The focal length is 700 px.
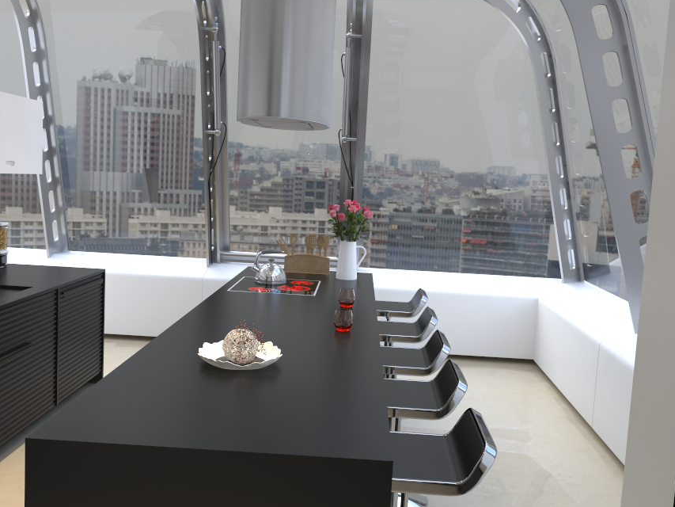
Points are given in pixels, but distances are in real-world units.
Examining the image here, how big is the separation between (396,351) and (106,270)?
381cm

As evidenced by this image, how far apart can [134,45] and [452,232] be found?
3.36 metres

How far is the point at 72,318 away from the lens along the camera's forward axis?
4606 mm

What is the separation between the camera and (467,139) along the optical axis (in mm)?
6368

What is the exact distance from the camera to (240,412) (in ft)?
7.28

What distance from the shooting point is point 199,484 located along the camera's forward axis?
6.31 feet

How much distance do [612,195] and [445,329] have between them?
7.72ft

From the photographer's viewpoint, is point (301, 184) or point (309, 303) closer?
point (309, 303)

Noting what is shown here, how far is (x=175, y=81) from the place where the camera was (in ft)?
20.7

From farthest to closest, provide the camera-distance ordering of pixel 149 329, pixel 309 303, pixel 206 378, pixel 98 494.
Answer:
pixel 149 329 > pixel 309 303 > pixel 206 378 > pixel 98 494

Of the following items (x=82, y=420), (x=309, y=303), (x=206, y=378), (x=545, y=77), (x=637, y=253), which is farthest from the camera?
(x=545, y=77)

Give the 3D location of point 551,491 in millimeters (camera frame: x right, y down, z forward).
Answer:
(1144, 1273, 3758)

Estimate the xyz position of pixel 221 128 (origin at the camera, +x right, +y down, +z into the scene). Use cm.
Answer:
(-106, -114, 642)

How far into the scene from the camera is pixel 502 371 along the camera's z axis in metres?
6.16

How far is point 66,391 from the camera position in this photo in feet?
15.0

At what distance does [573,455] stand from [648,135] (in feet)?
6.66

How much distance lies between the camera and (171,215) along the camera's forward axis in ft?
22.3

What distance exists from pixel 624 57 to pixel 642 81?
21 cm

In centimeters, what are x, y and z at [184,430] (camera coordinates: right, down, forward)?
(-44, 51, 204)

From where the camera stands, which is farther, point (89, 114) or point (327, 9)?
point (89, 114)

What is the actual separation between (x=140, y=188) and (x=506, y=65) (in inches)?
140

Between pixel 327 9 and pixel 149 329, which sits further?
pixel 149 329

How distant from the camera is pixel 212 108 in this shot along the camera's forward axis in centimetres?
635
